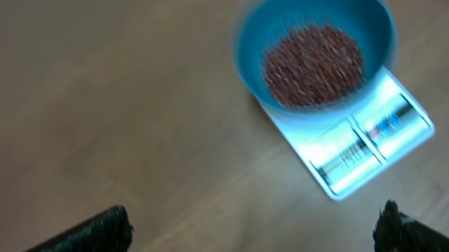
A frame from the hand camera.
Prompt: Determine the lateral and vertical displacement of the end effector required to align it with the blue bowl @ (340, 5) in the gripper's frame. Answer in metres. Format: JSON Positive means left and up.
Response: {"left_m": -0.099, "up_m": 0.069}

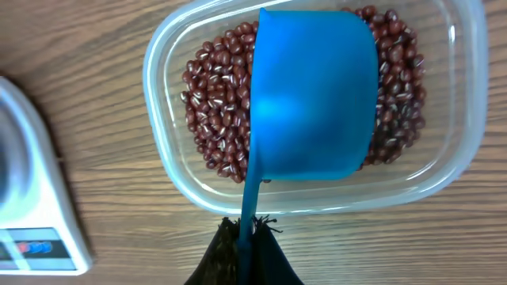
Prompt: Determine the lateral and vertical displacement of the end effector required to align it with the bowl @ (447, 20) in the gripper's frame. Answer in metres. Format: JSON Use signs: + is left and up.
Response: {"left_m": -0.128, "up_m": 0.074}

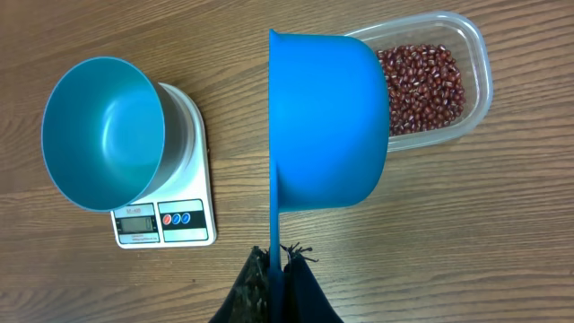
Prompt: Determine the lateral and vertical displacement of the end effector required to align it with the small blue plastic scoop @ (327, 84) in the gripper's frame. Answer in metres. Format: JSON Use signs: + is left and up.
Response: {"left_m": -0.014, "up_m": 0.054}

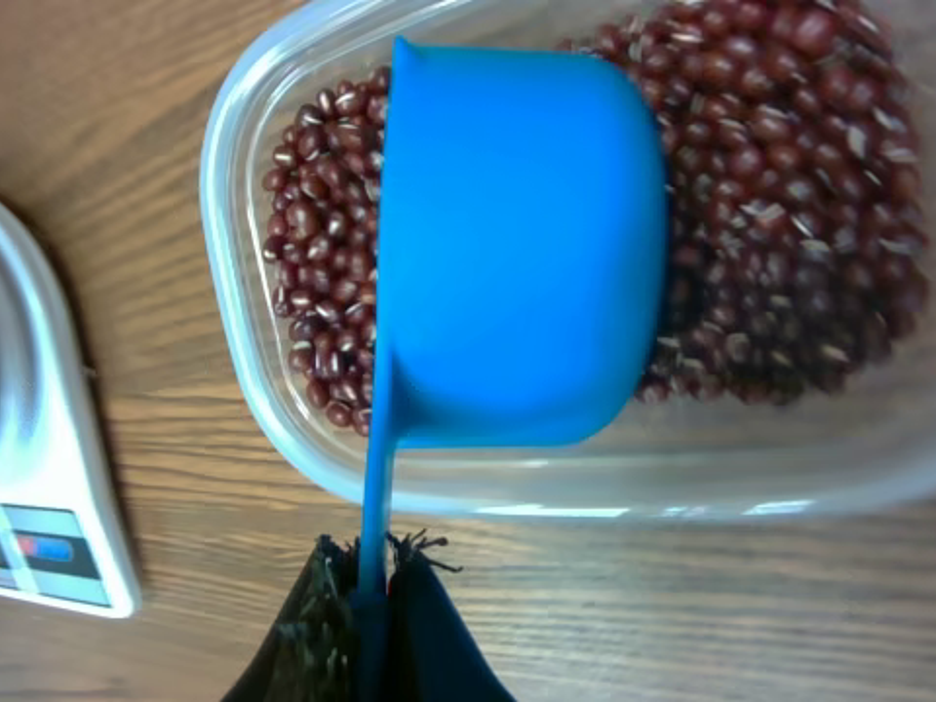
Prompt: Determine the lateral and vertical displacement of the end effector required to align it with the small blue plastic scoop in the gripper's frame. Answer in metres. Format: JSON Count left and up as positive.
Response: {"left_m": -0.021, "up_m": 0.046}

